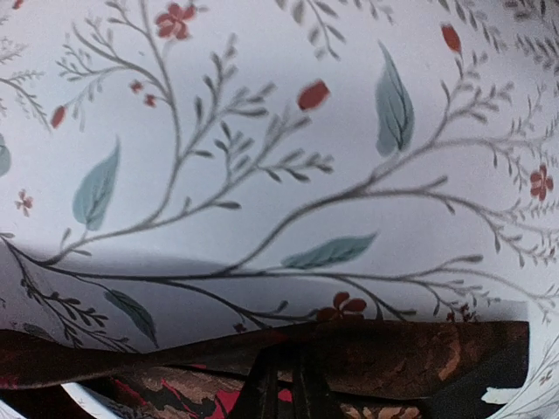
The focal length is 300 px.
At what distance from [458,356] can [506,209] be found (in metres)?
0.059

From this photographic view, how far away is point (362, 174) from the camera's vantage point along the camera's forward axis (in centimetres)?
8.3

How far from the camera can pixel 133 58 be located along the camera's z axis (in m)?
0.075

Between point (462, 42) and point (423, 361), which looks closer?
point (462, 42)

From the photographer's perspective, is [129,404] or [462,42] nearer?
[462,42]

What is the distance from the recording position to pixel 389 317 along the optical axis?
94mm

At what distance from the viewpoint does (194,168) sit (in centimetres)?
8.3

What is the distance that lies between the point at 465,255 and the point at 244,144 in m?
0.081

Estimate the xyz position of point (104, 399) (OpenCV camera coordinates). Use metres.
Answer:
(-0.086, 0.093, 0.106)

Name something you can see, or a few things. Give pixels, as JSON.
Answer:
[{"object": "tie", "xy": [419, 353]}]

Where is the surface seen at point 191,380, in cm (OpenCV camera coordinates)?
(-3.5, 6.7, 9.9)

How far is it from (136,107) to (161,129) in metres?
0.011

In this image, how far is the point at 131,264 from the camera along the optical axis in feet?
0.294

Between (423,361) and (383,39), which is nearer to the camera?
(383,39)

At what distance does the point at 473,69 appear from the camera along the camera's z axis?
7.5 centimetres

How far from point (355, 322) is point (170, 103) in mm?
91

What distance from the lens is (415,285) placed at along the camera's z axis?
9.1cm

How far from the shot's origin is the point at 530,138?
7.9 cm
